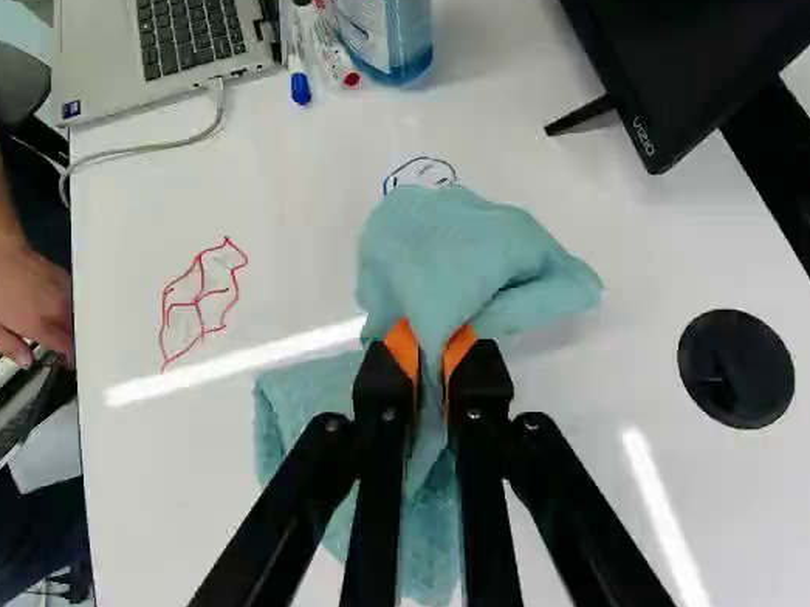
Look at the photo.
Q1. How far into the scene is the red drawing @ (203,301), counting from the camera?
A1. 31.1 cm

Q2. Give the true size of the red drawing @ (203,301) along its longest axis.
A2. 10.0 cm

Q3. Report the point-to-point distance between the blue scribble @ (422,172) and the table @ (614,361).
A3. 22.5 cm

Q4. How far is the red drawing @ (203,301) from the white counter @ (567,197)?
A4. 32.7 cm

